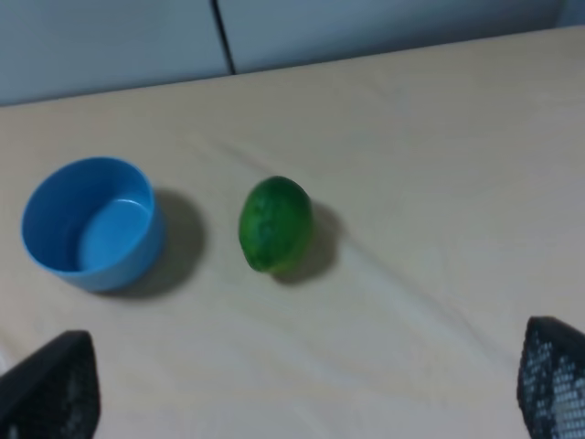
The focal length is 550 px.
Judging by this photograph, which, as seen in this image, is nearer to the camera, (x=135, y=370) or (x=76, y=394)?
(x=76, y=394)

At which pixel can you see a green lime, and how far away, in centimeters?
(275,224), 43.2 centimeters

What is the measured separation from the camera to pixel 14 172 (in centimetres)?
57.4

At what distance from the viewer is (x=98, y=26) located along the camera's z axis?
549mm

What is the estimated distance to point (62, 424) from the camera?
0.320 feet

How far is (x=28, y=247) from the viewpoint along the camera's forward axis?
17.85 inches

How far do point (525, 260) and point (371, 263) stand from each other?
124 mm

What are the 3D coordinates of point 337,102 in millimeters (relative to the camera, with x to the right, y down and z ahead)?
(48, -123, 563)

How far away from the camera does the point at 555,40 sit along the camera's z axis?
0.56 m

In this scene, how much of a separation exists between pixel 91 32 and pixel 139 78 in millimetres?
72

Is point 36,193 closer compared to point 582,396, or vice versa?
point 582,396

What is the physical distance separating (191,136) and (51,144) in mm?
151

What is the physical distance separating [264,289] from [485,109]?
275 millimetres

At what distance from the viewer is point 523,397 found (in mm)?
116

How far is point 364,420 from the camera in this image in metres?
0.41

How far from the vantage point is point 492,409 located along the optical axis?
40.1 centimetres

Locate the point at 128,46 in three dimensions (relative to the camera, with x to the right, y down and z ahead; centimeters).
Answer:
(-16.7, -18.2, 57.3)

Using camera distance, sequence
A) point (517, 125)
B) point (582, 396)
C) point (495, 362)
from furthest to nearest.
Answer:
point (517, 125)
point (495, 362)
point (582, 396)
